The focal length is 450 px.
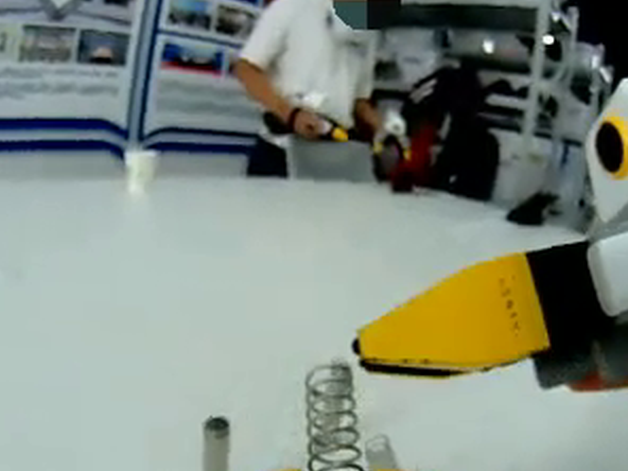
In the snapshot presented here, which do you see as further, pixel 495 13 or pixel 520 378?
pixel 495 13

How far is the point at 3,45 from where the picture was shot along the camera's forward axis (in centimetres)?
153.1

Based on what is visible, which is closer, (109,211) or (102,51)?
(109,211)

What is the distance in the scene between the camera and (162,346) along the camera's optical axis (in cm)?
33.5

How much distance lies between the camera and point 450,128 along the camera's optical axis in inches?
97.56

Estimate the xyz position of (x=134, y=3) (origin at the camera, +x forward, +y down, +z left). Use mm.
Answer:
(1911, -1170, 897)

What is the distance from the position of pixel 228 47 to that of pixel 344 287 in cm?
222.3

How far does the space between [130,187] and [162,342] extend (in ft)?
2.112

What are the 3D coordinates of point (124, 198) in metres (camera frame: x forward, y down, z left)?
(0.841, -0.077, 0.378)

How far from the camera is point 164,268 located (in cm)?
50.1

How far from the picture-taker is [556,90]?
8.870ft

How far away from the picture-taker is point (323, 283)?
538mm

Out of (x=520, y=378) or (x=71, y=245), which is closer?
(x=520, y=378)

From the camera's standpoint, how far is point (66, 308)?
1.189ft

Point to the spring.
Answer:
[334,450]

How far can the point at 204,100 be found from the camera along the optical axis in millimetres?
2391

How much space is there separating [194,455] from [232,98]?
8.214ft

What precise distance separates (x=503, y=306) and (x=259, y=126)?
8.937 feet
